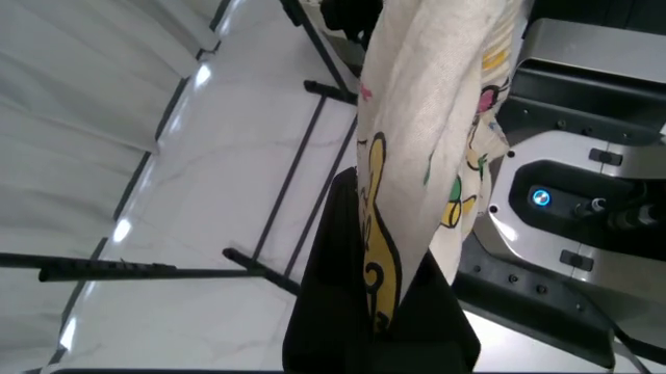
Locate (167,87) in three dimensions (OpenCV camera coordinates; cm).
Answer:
(-73.4, -45.5, 151.6)

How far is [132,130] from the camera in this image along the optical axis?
142.9 centimetres

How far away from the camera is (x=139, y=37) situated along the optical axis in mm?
1347

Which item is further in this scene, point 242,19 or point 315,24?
point 242,19

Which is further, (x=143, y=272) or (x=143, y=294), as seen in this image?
(x=143, y=294)

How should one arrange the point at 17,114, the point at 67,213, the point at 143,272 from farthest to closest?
the point at 67,213 → the point at 17,114 → the point at 143,272

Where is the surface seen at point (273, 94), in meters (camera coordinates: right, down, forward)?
(-0.240, -0.398, 1.422)

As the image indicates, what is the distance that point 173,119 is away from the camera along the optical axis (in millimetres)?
1546

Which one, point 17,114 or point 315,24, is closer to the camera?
point 315,24

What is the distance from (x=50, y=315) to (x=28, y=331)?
8.3 cm

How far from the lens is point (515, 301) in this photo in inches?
12.60

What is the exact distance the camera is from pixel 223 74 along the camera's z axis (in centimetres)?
153.2

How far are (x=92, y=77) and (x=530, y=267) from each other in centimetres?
151.8

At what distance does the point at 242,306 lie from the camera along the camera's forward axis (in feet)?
3.959

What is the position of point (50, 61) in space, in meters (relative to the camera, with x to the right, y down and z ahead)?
(-0.950, -0.432, 1.139)

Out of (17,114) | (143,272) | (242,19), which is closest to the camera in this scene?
(143,272)

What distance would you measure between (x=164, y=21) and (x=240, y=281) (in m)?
1.084

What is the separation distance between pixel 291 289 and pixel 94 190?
0.940m

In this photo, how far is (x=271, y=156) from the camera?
1.341 metres

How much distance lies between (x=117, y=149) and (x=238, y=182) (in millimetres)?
546

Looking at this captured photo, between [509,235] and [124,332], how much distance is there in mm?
1520

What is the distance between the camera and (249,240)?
1.272 metres

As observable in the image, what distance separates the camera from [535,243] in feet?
1.034
